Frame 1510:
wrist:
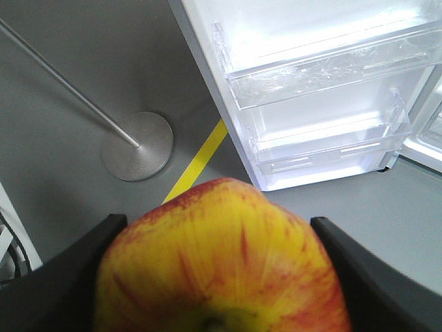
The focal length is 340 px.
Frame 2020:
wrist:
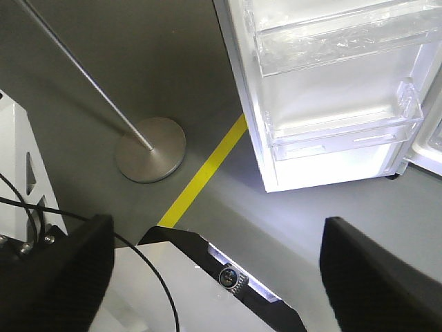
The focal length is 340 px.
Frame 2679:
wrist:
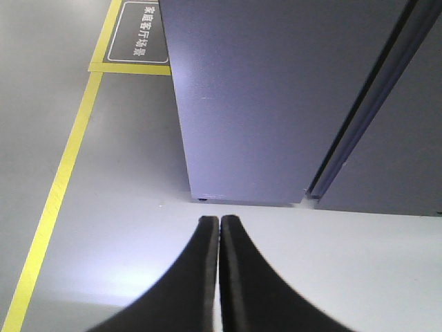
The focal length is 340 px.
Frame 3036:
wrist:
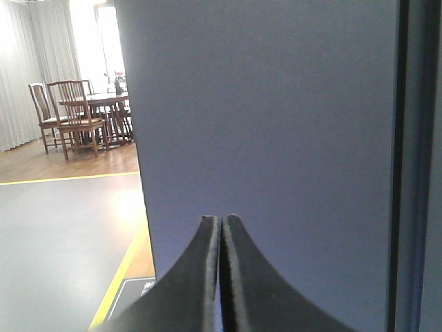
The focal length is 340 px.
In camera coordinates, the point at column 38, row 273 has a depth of 191.0 centimetres.
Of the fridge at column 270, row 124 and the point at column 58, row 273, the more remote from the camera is the point at column 58, row 273.
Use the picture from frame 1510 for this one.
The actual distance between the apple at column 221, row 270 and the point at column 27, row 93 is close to 176.8 centimetres.
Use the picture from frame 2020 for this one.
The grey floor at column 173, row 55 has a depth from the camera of 154.1 centimetres.
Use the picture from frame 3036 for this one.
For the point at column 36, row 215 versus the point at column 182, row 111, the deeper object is the point at column 36, row 215.
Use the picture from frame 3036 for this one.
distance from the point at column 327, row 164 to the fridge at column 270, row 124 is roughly 10.8 centimetres
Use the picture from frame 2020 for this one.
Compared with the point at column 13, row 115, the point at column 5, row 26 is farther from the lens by 156.0 centimetres.
